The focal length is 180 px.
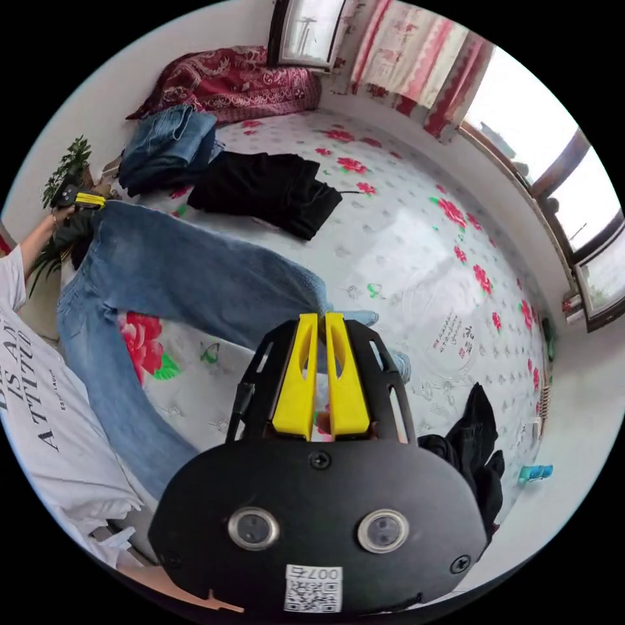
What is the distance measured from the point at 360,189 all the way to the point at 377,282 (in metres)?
0.363

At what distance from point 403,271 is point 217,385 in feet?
1.684

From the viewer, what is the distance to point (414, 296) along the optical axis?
16.88 inches

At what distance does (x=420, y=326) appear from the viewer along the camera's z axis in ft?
1.341

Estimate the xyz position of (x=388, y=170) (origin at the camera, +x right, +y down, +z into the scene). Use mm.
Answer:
(331, -650, 598)

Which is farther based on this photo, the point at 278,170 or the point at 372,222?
the point at 372,222

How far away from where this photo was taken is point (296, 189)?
0.359 m

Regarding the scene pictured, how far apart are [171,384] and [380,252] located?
57.8 cm

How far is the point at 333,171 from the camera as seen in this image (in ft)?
1.740

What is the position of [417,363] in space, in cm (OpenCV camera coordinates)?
(24.6, 10.4, 38.1)

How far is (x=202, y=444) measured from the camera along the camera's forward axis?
26.4 cm

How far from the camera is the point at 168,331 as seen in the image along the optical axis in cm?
31.3

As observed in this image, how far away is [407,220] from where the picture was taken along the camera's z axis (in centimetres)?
51.1

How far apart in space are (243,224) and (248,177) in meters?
0.120

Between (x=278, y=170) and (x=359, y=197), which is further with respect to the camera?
(x=359, y=197)

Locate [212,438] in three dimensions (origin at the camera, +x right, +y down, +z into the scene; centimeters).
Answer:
(-19.3, 22.8, 27.3)

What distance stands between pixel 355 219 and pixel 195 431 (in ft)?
2.119

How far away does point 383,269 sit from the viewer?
434 mm

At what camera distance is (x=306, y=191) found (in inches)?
14.62

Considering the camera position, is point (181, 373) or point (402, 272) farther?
point (402, 272)

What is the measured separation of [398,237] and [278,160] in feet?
1.289
